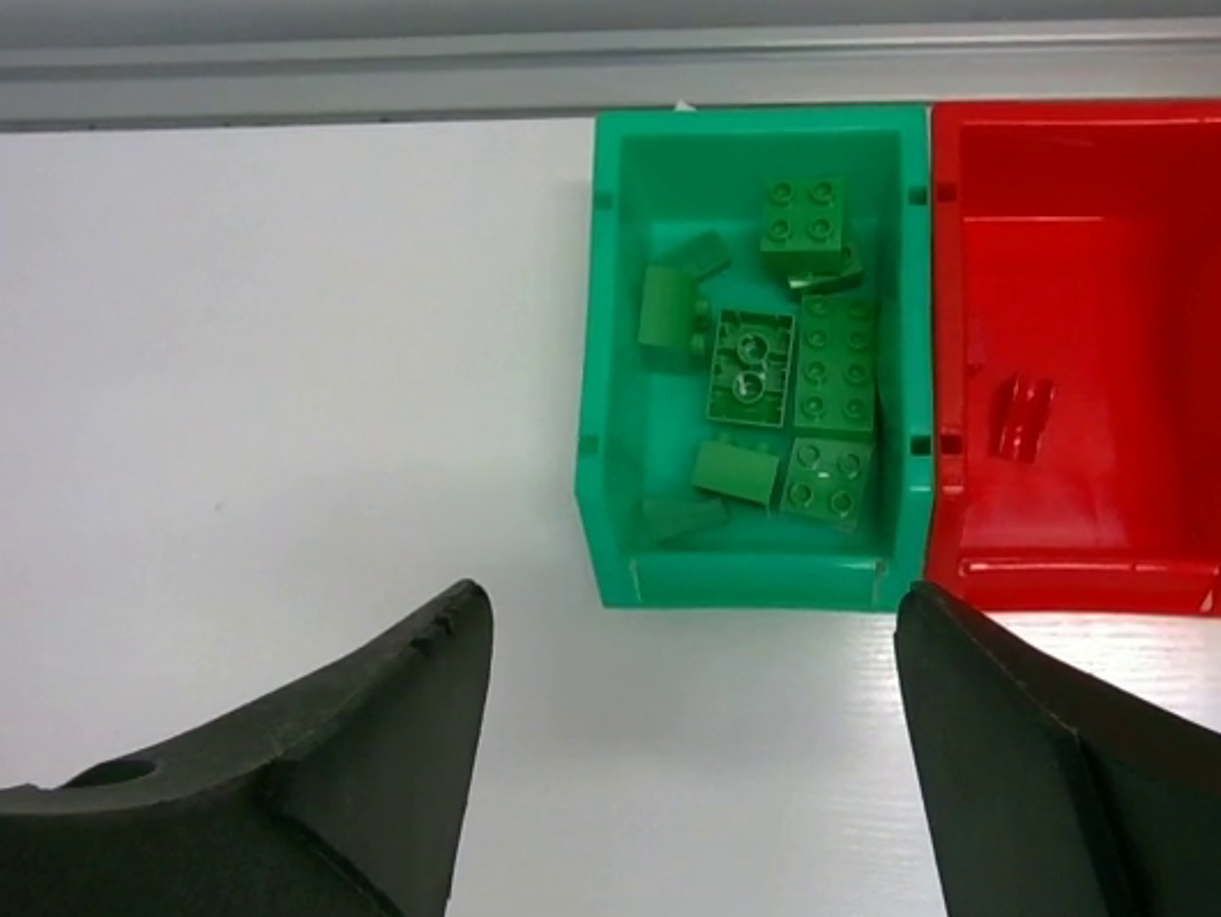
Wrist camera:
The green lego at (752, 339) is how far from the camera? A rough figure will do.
15 inches

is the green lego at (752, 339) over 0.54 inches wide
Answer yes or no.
Yes

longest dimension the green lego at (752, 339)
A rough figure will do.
2 inches

